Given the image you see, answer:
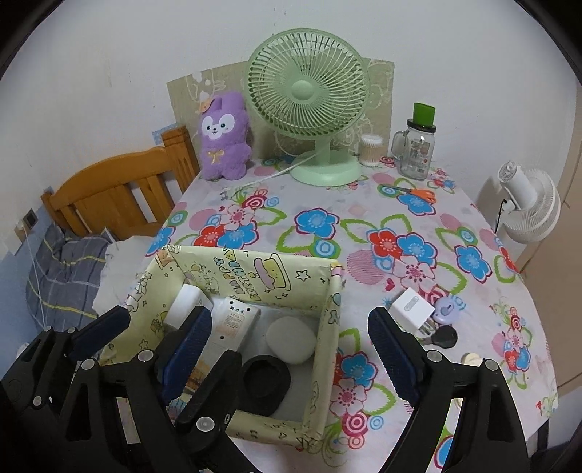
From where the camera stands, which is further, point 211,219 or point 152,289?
point 211,219

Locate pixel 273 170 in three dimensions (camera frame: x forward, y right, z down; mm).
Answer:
(529, -38, -193)

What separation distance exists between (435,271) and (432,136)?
0.322 meters

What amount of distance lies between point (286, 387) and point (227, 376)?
0.437 ft

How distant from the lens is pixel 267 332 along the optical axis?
0.743 ft

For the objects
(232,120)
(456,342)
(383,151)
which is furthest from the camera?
(383,151)

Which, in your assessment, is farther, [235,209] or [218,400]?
[235,209]

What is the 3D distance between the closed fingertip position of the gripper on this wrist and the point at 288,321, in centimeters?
11.2

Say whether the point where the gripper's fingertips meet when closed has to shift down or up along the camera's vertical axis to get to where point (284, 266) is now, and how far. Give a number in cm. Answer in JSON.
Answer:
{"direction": "up", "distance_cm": 2.1}

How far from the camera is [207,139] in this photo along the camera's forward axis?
0.461 m

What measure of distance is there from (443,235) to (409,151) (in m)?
0.223

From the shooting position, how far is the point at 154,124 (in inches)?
19.49

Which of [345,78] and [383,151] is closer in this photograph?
[345,78]

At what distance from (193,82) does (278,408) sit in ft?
2.234

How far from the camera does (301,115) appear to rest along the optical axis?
1.073 ft

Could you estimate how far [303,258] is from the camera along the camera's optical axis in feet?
0.653

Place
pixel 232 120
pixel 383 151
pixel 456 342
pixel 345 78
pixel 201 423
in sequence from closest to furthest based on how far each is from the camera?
pixel 201 423, pixel 456 342, pixel 345 78, pixel 232 120, pixel 383 151

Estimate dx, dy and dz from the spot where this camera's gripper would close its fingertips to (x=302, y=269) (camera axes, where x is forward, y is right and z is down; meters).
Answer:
(0.073, 0.011, -0.018)

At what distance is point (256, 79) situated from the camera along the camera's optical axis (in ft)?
0.983

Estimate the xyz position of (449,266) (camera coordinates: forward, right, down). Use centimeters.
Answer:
(28.4, 25.0, 2.7)

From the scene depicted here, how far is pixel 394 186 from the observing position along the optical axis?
0.444 meters

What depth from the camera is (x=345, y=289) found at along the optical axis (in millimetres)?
283

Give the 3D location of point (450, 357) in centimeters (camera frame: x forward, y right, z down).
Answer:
(19.4, 19.3, 13.0)

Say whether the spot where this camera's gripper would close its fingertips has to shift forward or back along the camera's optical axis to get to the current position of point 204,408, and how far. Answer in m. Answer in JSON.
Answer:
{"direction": "back", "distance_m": 0.060}

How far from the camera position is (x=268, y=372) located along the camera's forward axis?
0.652 feet

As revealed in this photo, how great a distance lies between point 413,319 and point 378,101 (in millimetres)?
530

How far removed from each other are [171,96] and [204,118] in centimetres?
14.8
